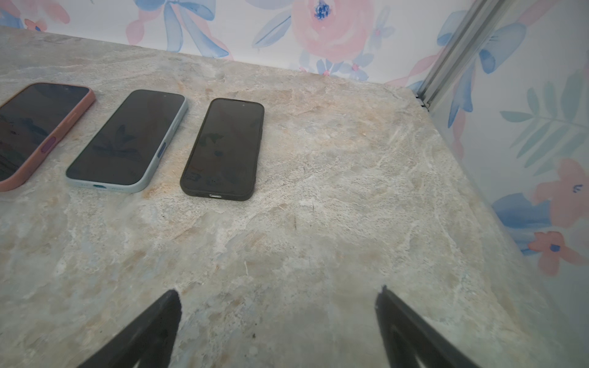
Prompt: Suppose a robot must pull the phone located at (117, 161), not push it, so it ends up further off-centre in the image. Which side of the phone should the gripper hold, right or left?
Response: left

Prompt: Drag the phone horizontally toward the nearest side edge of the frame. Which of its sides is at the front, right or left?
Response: left

